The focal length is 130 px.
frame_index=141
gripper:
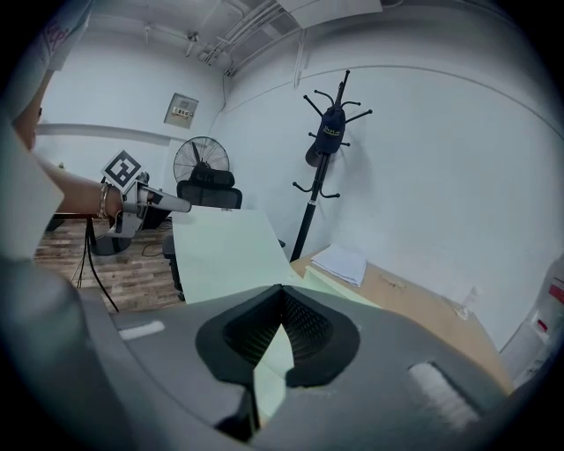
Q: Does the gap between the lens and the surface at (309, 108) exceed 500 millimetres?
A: Yep.
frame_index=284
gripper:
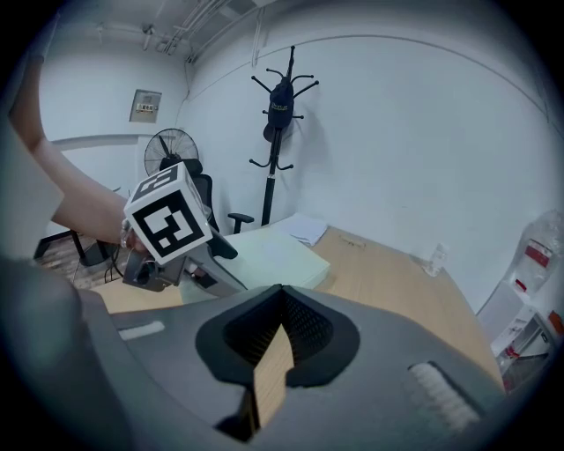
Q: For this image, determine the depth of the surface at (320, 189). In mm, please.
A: About 776 millimetres.
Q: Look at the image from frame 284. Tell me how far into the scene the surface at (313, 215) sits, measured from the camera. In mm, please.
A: About 836 millimetres.
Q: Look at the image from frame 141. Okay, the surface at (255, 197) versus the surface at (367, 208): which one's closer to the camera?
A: The surface at (367, 208).
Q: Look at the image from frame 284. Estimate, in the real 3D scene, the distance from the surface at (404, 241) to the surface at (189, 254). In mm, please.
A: About 885 millimetres.
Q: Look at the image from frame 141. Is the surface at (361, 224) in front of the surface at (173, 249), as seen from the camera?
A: Nope.
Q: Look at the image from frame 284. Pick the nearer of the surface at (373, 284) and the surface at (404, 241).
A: The surface at (373, 284).
